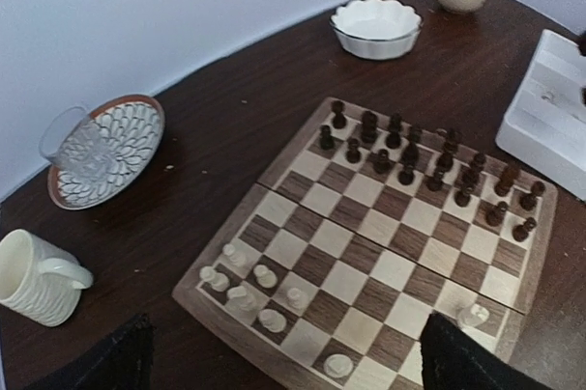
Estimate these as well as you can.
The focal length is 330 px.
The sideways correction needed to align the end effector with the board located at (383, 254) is 8.1 cm right.
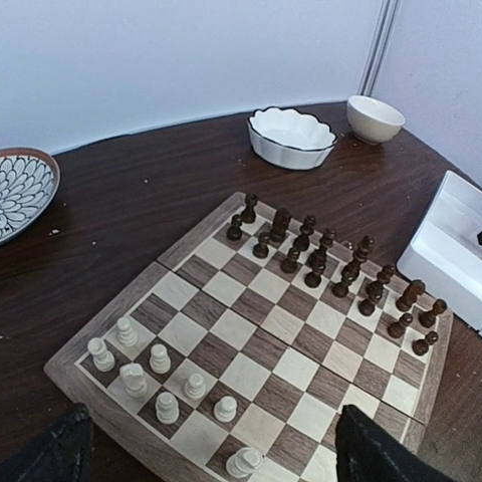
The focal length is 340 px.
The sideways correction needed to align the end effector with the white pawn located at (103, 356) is 8.2 cm left.
